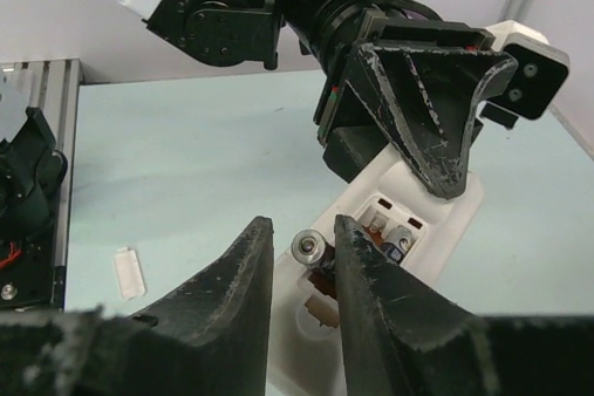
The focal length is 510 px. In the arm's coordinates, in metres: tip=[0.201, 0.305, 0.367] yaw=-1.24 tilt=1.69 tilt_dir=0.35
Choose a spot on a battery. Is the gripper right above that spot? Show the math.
Battery: pixel (311, 248)
Where the gripper would land: (298, 254)
Error right in the picture ~ 0.004 m
Error up in the picture ~ 0.002 m
Picture right, in the arm's axes = (cos(yaw), sin(yaw)) = (cos(-1.24), sin(-1.24)) = (0.325, -0.946)
Picture up, in the arm's axes = (-sin(yaw), cos(yaw)) = (0.946, 0.325)
Move = error right * picture right + error up * picture up = 0.004 * (0.325, -0.946) + 0.002 * (0.946, 0.325) = (0.003, -0.003) m
New position = tip + move = (0.201, 0.305) + (0.003, -0.003) = (0.204, 0.302) m
Distance to move = sqrt(0.003**2 + (-0.003)**2) = 0.004 m
Lined up (within 0.02 m)? 0.004 < 0.02, so yes
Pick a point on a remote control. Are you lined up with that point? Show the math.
Remote control: pixel (437, 226)
Where the gripper would land: (298, 254)
Error right in the picture ~ 0.055 m
Error up in the picture ~ 0.028 m
Picture right, in the arm's axes = (cos(yaw), sin(yaw)) = (cos(-1.24), sin(-1.24)) = (0.325, -0.946)
Picture up, in the arm's axes = (-sin(yaw), cos(yaw)) = (0.946, 0.325)
Move = error right * picture right + error up * picture up = 0.055 * (0.325, -0.946) + 0.028 * (0.946, 0.325) = (0.044, -0.043) m
New position = tip + move = (0.201, 0.305) + (0.044, -0.043) = (0.245, 0.262) m
Distance to move = sqrt(0.044**2 + (-0.043)**2) = 0.062 m
Lined up (within 0.02 m)? 0.062 >= 0.02, so no
